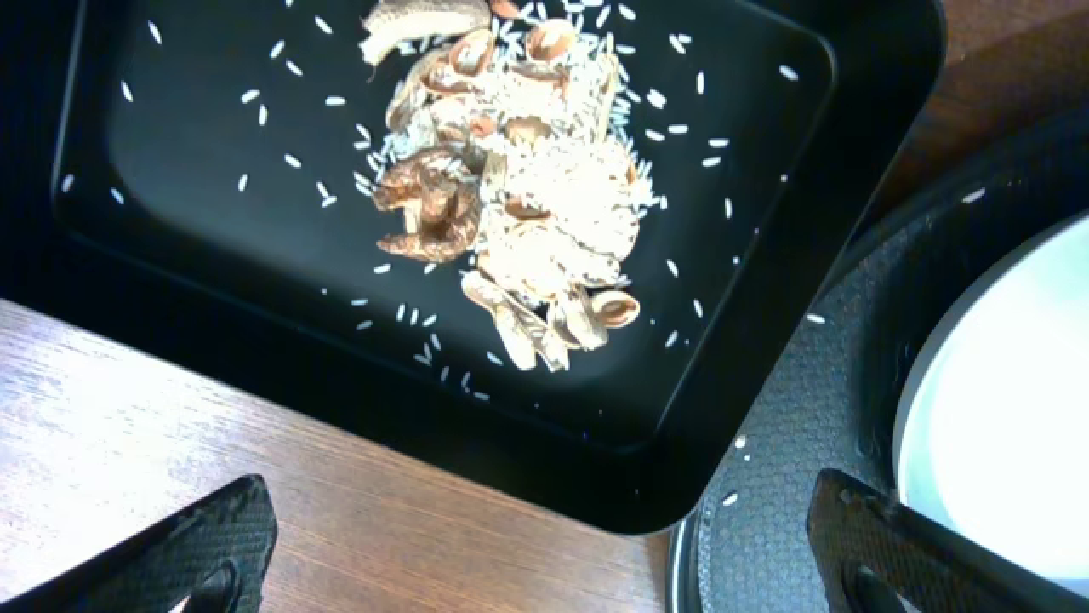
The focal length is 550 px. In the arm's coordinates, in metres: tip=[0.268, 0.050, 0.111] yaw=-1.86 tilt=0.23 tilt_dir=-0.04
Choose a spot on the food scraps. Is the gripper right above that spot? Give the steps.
Food scraps: pixel (509, 188)
Where the gripper would land: (560, 329)
Gap right in the image ≈ -0.017 m
Gap up in the image ≈ 0.050 m
Image right, in the arm's axes = (cos(yaw), sin(yaw)) = (cos(-1.86), sin(-1.86)) = (-0.285, -0.958)
Image up, in the arm's axes = (-sin(yaw), cos(yaw)) = (0.958, -0.285)
Move = gap right × image right + gap up × image up = -0.017 × (-0.285, -0.958) + 0.050 × (0.958, -0.285) = (0.053, 0.002) m
New position = tip + move = (0.268, 0.050) + (0.053, 0.002) = (0.321, 0.052) m
Distance to move = √(0.053² + 0.002²) = 0.053 m
Lined up (within 0.02 m)? 0.053 ≥ 0.02, so no
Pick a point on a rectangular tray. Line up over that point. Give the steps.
Rectangular tray: pixel (188, 222)
Where the gripper would land: (560, 329)
Gap right in the image ≈ -0.142 m
Gap up in the image ≈ 0.036 m
Image right, in the arm's axes = (cos(yaw), sin(yaw)) = (cos(-1.86), sin(-1.86)) = (-0.285, -0.958)
Image up, in the arm's axes = (-sin(yaw), cos(yaw)) = (0.958, -0.285)
Move = gap right × image right + gap up × image up = -0.142 × (-0.285, -0.958) + 0.036 × (0.958, -0.285) = (0.075, 0.126) m
New position = tip + move = (0.268, 0.050) + (0.075, 0.126) = (0.343, 0.176) m
Distance to move = √(0.075² + 0.126²) = 0.147 m
Lined up before the move (within 0.02 m)? 0.147 ≥ 0.02, so no
